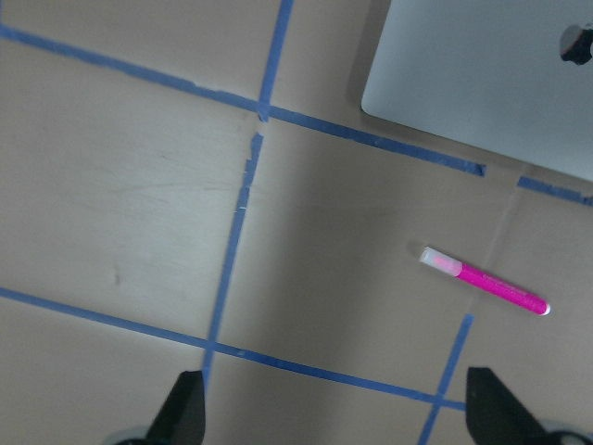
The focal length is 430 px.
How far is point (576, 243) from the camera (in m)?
0.459
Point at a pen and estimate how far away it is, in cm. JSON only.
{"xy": [431, 257], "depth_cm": 44.6}
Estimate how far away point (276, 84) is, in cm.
41.4
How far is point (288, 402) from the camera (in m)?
0.497
